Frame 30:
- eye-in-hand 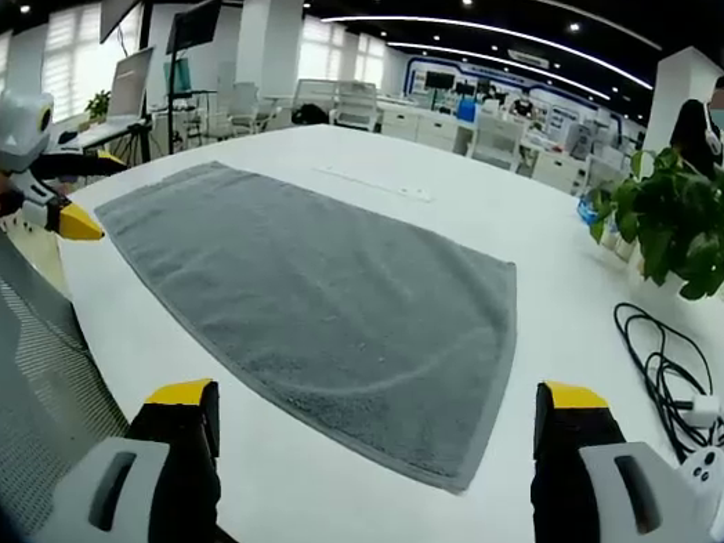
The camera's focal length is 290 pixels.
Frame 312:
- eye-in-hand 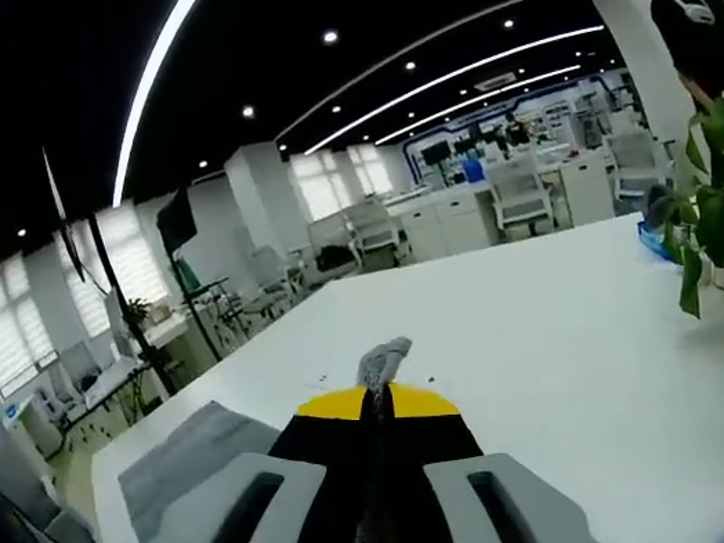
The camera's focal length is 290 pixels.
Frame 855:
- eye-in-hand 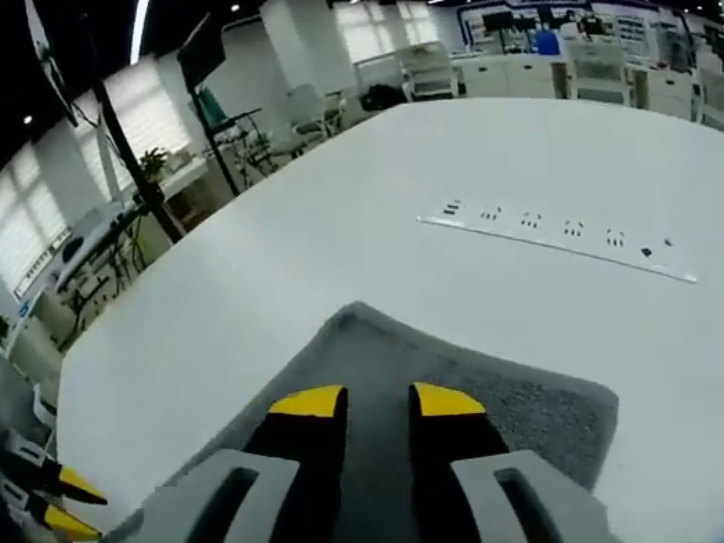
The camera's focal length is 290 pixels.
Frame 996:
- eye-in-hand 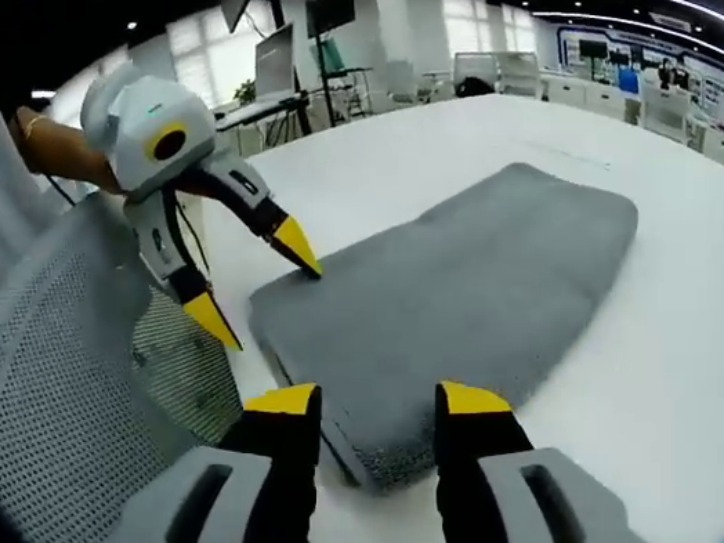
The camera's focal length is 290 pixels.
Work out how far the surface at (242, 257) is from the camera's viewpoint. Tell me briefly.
It's 0.32 m away.
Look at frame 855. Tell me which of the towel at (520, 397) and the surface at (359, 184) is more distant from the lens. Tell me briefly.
I'd go with the surface at (359, 184).
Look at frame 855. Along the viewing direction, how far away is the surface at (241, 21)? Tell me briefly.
Close to 3.16 m.
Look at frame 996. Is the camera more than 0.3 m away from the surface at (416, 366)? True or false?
False.
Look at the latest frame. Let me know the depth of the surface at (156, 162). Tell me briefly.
0.14 m from the camera.
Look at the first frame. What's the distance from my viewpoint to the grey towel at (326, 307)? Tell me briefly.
Somewhere near 0.29 m.
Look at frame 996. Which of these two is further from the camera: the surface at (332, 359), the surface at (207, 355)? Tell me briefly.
The surface at (207, 355) is farther.
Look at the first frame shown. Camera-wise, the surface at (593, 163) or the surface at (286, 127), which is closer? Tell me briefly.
The surface at (593, 163), by the look of it.
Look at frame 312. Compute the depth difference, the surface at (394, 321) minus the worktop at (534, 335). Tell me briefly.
It's 0.28 m deeper.
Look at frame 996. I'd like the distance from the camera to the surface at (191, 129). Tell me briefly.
It's roughly 0.14 m from the lens.
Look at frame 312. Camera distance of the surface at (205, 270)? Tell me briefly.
Its depth is about 4.41 m.
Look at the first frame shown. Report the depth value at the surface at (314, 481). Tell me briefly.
Estimated at 0.16 m.
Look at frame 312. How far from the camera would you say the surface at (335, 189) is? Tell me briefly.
The surface at (335, 189) sits about 5.76 m away.
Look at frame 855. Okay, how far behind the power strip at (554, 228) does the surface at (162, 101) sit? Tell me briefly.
Roughly 2.91 m.
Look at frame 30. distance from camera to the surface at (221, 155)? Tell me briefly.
About 0.72 m.
